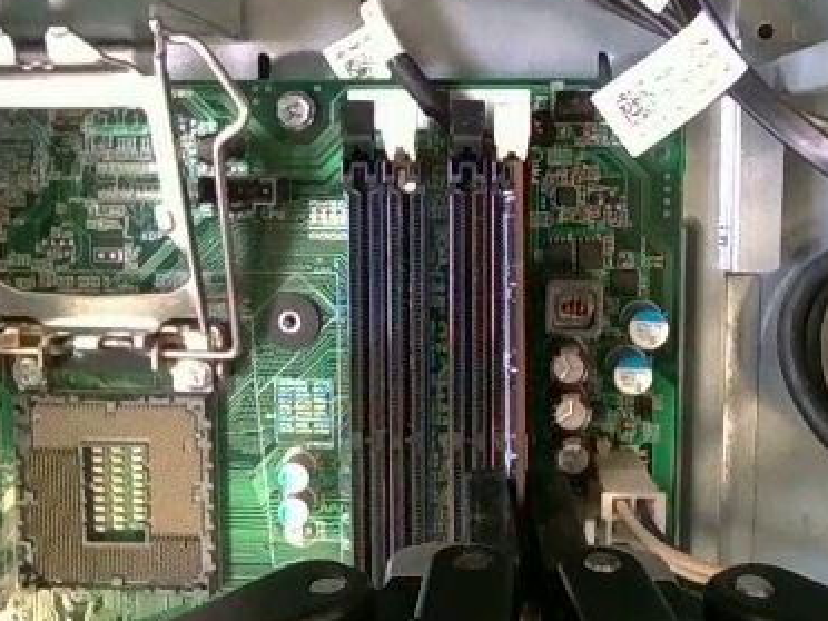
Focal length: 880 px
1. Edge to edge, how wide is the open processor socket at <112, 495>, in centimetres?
4.0 cm
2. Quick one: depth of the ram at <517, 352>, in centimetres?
16.4 cm
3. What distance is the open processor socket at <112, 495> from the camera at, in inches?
7.3 in
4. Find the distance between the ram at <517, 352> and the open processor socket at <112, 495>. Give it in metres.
0.094 m
